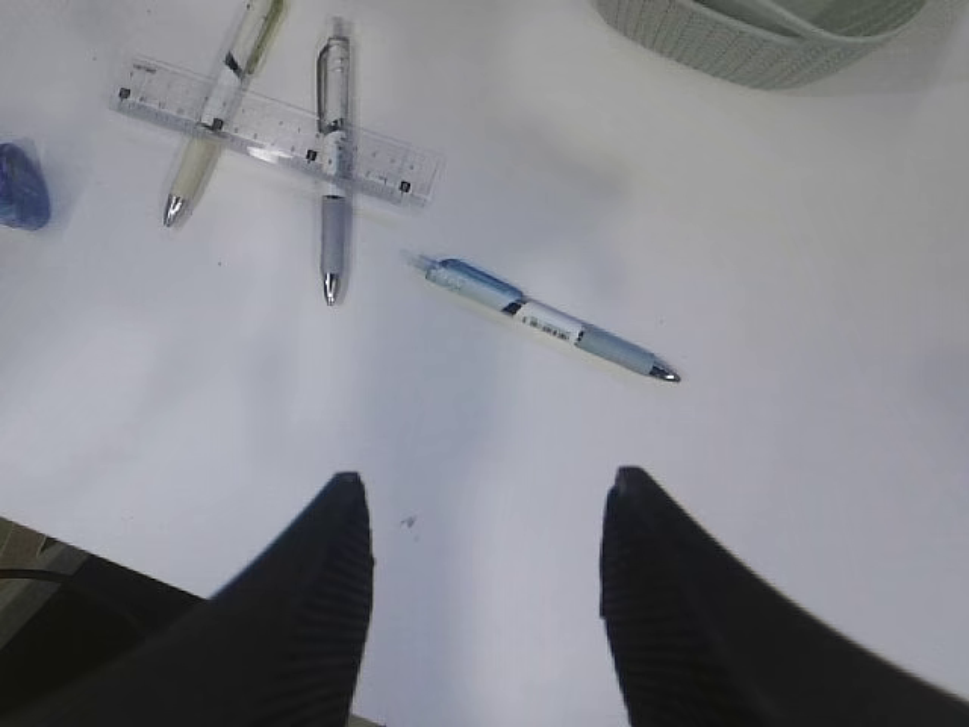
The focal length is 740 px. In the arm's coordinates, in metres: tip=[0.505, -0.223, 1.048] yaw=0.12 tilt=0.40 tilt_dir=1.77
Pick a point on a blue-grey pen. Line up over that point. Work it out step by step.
Blue-grey pen: pixel (462, 279)
Where the gripper would land: (488, 368)
Offset right in the picture ≈ -0.012 m
Offset up in the picture ≈ 0.046 m
Picture right, in the arm's axes = (cos(yaw), sin(yaw)) = (cos(0.12), sin(0.12)) = (0.993, 0.120)
Picture up, in the arm's axes = (-sin(yaw), cos(yaw)) = (-0.120, 0.993)
Move = offset right · picture right + offset up · picture up = -0.012 · (0.993, 0.120) + 0.046 · (-0.120, 0.993) = (-0.017, 0.044) m
Target = tip + move = (0.505, -0.223) + (-0.017, 0.044) = (0.488, -0.179) m
Distance to move = √((-0.017)² + 0.044²) = 0.047 m
Lined up before the move (within 0.02 m)? 0.047 ≥ 0.02, so no
